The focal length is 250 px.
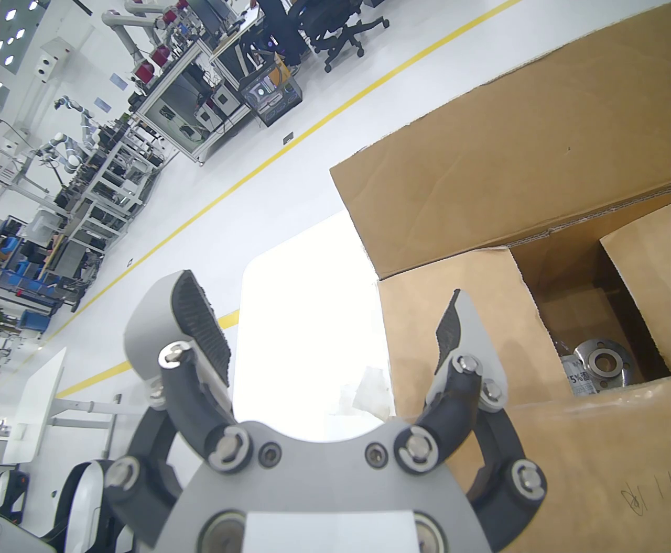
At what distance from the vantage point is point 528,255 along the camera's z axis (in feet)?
0.743

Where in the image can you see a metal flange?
(602, 364)

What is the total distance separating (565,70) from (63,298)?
578.8 centimetres

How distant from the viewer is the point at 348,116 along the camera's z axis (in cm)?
182.6

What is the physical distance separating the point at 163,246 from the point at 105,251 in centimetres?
245.0

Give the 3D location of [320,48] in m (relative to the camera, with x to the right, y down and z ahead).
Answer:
(-0.062, -2.193, 2.265)

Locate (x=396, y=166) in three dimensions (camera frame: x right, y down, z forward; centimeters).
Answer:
(6.3, -10.2, 22.5)

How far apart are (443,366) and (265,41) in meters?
3.664

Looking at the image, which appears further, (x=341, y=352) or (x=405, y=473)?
(x=341, y=352)

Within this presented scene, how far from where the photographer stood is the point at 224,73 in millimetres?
2389

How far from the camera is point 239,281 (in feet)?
5.606

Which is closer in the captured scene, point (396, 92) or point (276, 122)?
point (396, 92)

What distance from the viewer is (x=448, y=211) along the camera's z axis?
0.223 meters

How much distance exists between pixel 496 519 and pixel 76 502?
2126 mm

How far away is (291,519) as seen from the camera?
4.9cm

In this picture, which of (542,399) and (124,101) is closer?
(542,399)

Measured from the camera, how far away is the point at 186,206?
2832 mm

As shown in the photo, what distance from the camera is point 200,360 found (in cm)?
8.9
